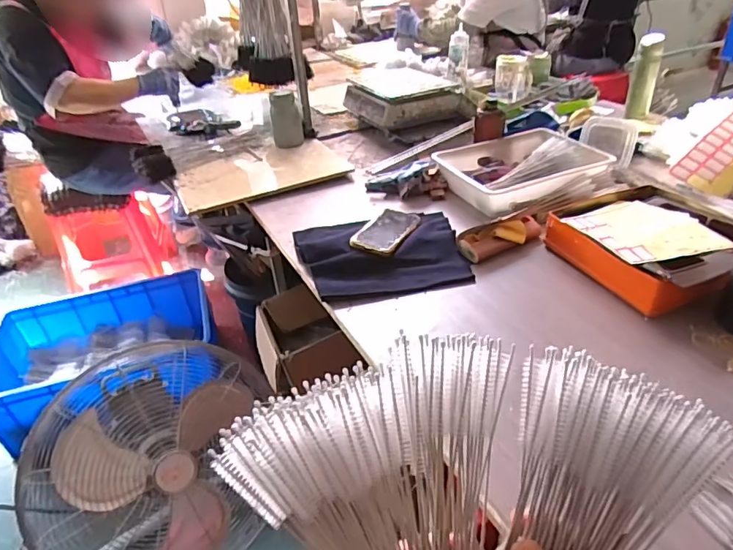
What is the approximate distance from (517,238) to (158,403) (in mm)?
784

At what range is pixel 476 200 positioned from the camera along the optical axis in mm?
988

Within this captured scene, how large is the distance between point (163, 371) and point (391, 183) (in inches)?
24.81

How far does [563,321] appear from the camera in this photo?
2.432 ft

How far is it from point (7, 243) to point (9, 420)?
93.0 cm

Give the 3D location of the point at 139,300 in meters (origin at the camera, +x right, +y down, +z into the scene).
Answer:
(-0.710, 0.081, 1.586)

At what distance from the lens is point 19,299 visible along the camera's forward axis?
1.874 metres

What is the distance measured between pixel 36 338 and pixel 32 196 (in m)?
0.683

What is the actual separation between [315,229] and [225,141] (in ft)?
1.668

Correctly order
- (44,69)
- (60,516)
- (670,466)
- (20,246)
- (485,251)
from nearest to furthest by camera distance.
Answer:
(670,466) < (485,251) < (60,516) < (44,69) < (20,246)

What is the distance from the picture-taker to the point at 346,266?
83.2cm

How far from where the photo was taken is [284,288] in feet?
4.252

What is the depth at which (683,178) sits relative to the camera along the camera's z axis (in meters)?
0.969

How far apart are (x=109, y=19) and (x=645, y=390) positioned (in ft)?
5.307

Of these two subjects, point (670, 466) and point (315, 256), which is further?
point (315, 256)

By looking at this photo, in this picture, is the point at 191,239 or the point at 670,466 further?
the point at 191,239

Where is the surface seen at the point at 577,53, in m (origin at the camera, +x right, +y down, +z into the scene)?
(1.018, -1.068, 2.338)

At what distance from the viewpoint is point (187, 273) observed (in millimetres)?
1676

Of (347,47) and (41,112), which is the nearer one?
(41,112)

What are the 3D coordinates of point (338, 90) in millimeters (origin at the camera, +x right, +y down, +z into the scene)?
(-92, -625, 1678)

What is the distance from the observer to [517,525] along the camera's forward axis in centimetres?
27.3

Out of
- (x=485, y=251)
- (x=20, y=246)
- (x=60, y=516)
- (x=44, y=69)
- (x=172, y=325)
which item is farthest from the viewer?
(x=20, y=246)

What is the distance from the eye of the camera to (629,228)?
0.792m
